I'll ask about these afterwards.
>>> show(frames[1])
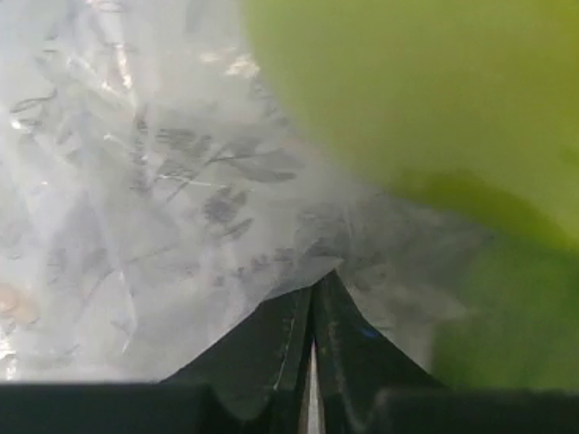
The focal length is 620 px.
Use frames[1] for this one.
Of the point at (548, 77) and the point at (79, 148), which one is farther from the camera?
The point at (79, 148)

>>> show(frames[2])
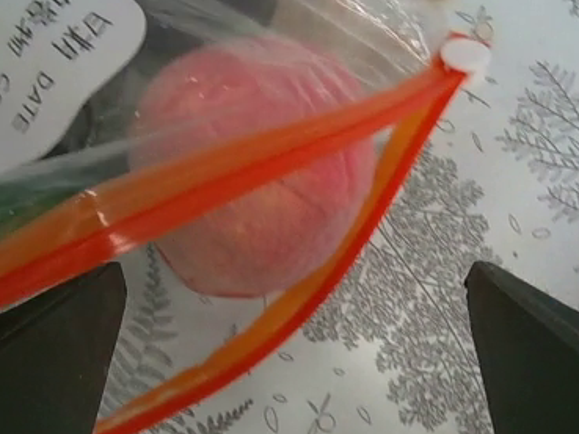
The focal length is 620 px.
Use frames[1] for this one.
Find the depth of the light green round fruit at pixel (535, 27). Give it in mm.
Around 112 millimeters

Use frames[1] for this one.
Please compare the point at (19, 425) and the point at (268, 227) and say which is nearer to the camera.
The point at (19, 425)

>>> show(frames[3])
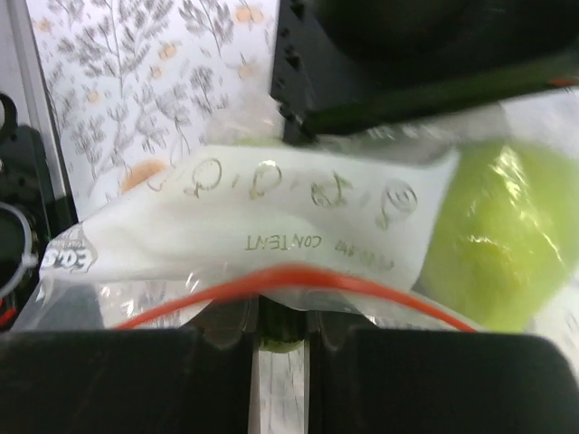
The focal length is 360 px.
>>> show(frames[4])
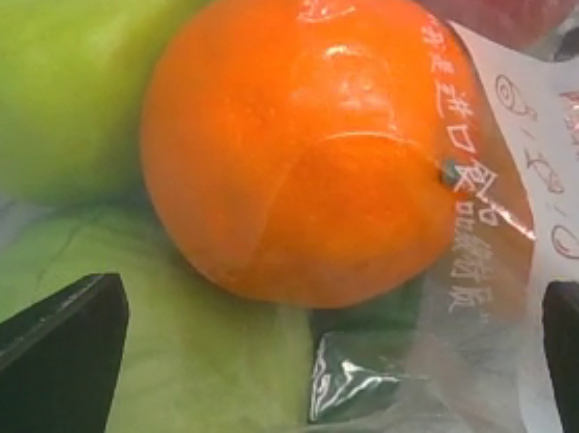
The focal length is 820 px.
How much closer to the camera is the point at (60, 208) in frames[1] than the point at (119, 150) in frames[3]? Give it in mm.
101 millimeters

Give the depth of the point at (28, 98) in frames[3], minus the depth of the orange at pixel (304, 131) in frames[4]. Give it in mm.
138 millimeters

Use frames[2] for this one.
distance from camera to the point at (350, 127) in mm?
Around 148 millimeters

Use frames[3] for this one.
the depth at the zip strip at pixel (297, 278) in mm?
Around 107 millimeters

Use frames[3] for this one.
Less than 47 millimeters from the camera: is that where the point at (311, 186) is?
No

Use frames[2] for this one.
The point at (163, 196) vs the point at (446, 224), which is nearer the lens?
The point at (163, 196)

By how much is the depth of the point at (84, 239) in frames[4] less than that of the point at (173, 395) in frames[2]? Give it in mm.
35 millimeters

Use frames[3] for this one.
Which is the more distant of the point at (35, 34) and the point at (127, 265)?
The point at (35, 34)

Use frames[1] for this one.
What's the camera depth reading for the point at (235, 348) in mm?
Around 92 millimeters

